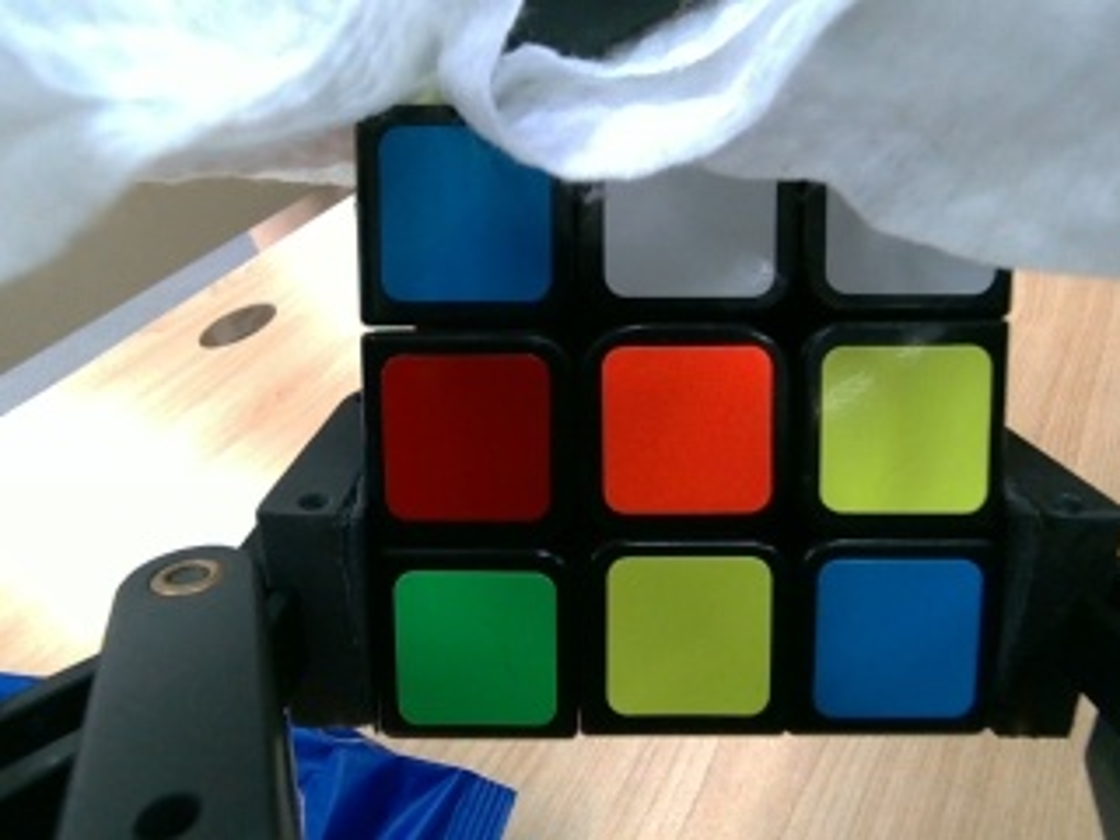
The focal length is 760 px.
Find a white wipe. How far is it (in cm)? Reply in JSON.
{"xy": [883, 120], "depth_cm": 6.4}
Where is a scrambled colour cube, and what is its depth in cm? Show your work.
Pixel: (687, 428)
Opposite edges: (365, 419), (1002, 419)
Size in the image = 1002 - 365 = 637 px
Real size ≈ 6.2 cm
Distance = focal length · real size / size in the image = 760 · 6.2 / 637 = 7.4 cm
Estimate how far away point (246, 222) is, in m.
1.701
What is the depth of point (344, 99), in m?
0.069
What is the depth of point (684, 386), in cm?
7.3
